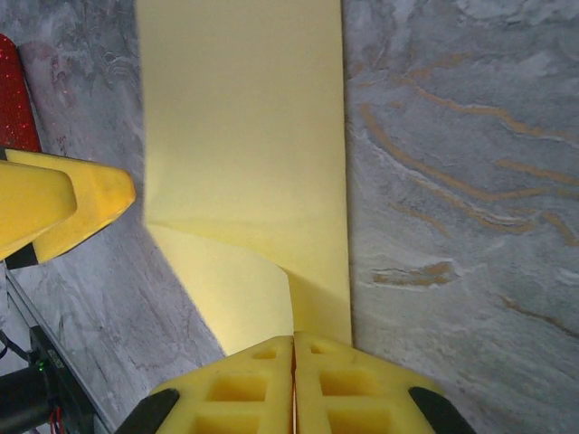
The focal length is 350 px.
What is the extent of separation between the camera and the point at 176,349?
197mm

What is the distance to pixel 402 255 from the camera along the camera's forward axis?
0.322 feet

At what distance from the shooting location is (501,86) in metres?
0.078

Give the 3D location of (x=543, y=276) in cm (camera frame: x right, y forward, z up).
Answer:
(5.5, 7.6, -1.3)

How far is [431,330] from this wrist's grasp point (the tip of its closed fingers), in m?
0.037

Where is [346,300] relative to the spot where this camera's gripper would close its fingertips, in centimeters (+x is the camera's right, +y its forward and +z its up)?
(1.7, 1.9, 0.9)

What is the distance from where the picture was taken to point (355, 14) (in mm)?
100

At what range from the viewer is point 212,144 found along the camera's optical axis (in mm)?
152

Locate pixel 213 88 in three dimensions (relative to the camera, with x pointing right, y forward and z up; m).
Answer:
(-0.032, 0.147, 0.054)

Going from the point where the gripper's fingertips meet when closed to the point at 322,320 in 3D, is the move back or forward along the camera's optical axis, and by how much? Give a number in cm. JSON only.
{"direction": "forward", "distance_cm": 2.6}

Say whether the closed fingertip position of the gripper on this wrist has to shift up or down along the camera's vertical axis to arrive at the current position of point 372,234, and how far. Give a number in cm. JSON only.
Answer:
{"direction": "up", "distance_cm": 3.0}

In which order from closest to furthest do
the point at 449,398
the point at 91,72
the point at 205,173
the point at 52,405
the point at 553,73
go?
the point at 553,73, the point at 449,398, the point at 205,173, the point at 91,72, the point at 52,405

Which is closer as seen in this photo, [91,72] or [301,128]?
[301,128]

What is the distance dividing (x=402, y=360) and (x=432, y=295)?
0.075 feet

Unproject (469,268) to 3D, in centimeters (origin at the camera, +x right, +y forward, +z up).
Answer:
(4.4, 8.6, -1.3)

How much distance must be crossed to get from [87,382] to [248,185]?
12.15 inches

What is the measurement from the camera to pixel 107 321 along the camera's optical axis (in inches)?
10.68

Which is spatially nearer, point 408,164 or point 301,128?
point 408,164

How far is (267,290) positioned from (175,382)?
0.237 ft

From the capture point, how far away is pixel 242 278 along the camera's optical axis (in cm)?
14.7

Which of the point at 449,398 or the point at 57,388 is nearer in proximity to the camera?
the point at 449,398

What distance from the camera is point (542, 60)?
7.2cm

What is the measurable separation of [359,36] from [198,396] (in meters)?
0.098

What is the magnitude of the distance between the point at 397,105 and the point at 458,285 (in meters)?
0.050

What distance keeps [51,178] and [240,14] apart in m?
0.088

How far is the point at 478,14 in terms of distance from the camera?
0.079 metres

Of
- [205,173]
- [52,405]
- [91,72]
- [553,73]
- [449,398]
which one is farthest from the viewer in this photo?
[52,405]
